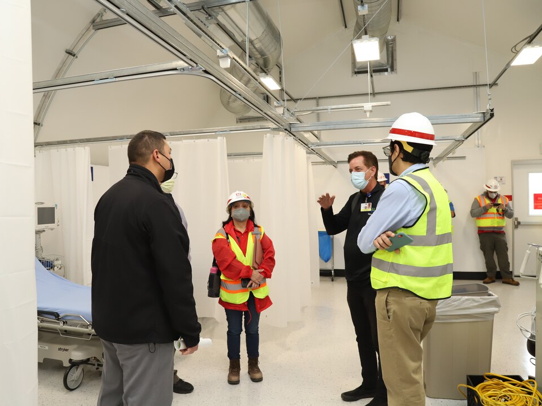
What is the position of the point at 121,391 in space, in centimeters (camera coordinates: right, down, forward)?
(-66, 83, 173)

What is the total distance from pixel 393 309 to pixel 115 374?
1.26 m

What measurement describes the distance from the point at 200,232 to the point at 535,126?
6.31 m

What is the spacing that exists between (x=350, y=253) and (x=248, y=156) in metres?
5.85

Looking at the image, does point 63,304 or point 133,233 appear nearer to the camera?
point 133,233

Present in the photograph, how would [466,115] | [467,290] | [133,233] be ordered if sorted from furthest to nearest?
[466,115] > [467,290] > [133,233]

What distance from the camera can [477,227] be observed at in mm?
7064

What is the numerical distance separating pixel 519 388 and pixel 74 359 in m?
3.05

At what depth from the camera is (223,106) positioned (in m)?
8.21

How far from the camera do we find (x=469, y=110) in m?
7.33

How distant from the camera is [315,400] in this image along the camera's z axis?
9.40 feet

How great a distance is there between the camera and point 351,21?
7448 mm

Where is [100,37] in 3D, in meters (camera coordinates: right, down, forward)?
(-1.99, -1.92, 4.56)

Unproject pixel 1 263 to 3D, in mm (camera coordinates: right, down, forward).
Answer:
(-766, 172, 1111)

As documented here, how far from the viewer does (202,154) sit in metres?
4.39

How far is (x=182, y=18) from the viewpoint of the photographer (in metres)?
2.48

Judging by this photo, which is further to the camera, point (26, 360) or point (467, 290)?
point (467, 290)

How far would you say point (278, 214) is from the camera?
13.7 feet

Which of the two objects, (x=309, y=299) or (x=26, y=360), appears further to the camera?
(x=309, y=299)

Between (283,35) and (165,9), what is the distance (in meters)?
4.24

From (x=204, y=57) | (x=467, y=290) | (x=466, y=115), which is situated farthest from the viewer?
(x=466, y=115)

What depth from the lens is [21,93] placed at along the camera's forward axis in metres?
1.17

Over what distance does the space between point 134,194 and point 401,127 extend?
49.3 inches
